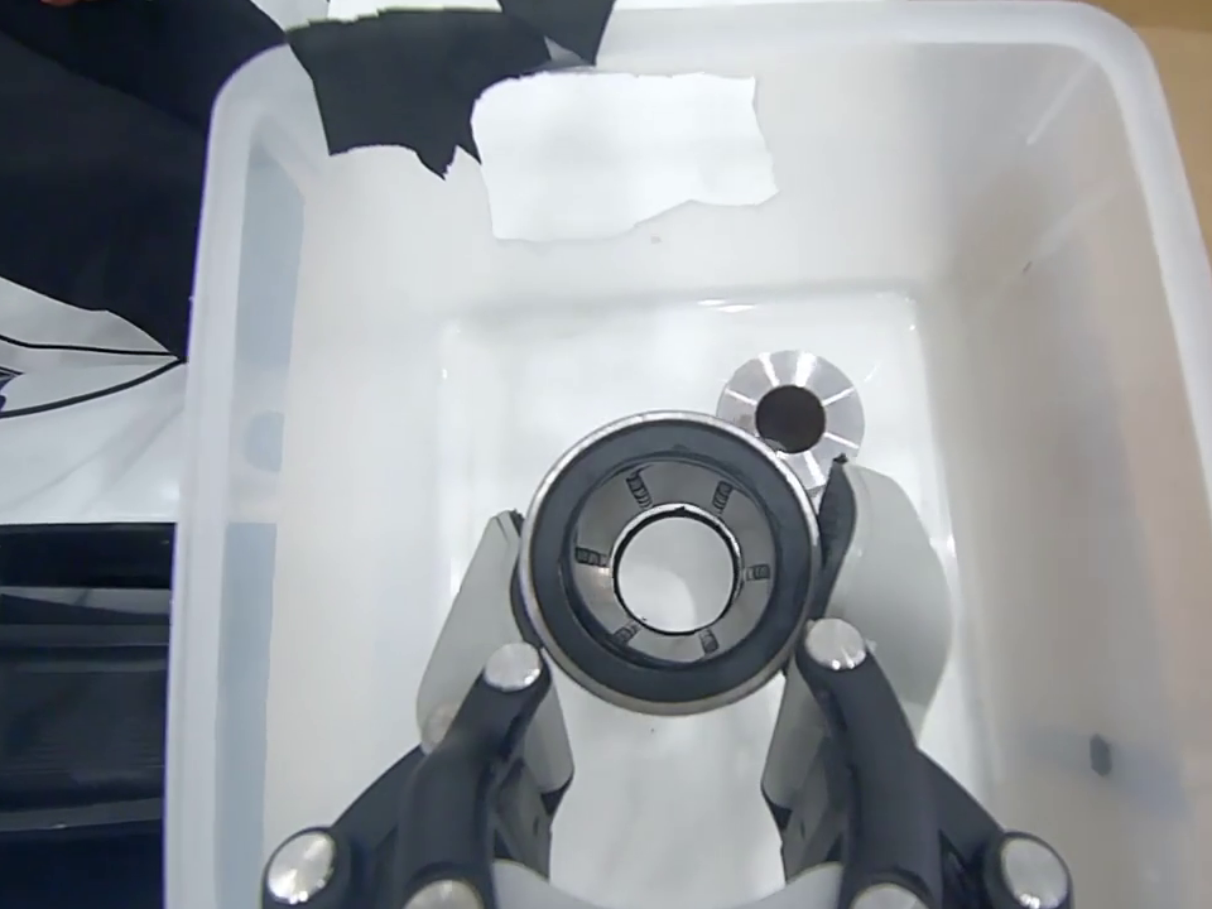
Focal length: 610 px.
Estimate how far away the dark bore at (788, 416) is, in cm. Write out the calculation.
Real size ≈ 1.8 cm
Edge pixels: (760, 398), (820, 438)
Size in pixels = √((820 − 760)² + (438 − 398)²) = 72 px
Distance = focal length × real size ÷ size in pixels = 610 × 1.8 ÷ 72 = 15.2 cm
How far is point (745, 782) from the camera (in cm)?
18.7
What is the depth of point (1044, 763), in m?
0.157
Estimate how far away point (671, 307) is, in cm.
21.3
